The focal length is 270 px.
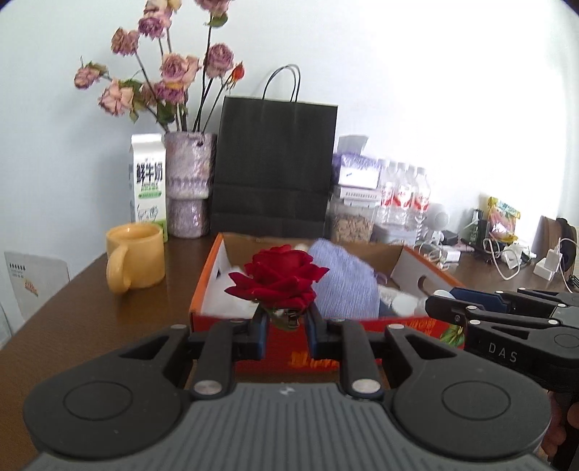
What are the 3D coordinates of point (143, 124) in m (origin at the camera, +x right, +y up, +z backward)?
(-0.384, 0.311, -0.597)

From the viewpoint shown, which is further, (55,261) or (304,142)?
(55,261)

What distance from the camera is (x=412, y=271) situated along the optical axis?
0.42m

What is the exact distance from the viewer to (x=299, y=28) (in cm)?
55.1

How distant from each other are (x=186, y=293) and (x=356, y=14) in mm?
810

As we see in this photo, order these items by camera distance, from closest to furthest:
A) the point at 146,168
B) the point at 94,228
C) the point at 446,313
the point at 446,313 < the point at 146,168 < the point at 94,228

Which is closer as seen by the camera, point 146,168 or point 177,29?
point 146,168

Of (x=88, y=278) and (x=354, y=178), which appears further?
(x=354, y=178)

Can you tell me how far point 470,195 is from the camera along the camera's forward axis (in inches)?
29.14

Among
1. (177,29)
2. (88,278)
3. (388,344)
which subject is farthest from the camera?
(177,29)

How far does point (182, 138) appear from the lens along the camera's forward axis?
0.51 m

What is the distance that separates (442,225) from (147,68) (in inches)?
36.83

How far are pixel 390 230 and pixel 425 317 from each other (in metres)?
0.40

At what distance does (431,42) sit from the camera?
1.879 feet

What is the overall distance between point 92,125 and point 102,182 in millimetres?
177

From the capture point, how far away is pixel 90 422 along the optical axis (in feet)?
0.12

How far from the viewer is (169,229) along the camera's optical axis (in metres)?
0.60

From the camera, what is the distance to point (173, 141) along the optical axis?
51.2 cm

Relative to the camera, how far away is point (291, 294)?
0.422 ft

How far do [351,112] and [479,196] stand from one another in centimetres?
53.0

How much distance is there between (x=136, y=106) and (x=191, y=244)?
32.5 cm

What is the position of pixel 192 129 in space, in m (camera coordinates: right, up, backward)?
(-0.224, 0.263, -0.570)

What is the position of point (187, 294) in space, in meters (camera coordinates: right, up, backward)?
(-0.145, -0.075, -0.369)
